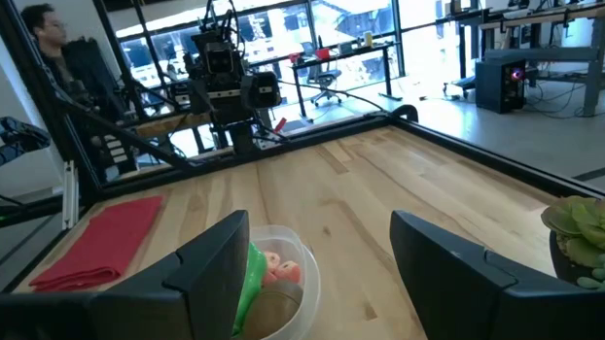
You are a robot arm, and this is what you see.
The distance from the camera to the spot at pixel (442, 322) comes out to 0.08 m.
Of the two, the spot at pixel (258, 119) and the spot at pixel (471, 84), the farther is the spot at pixel (471, 84).
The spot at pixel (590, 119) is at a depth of 2.68 m.
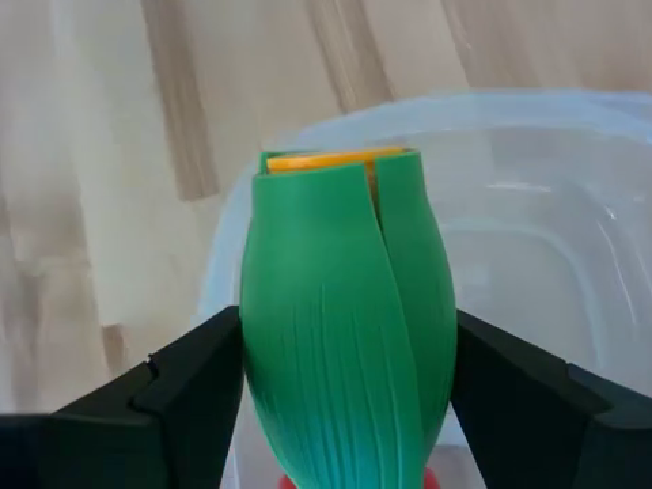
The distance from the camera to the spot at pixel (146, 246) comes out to 0.18 m.
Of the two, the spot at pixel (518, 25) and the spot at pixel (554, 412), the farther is the spot at pixel (518, 25).
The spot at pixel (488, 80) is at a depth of 0.18 m.
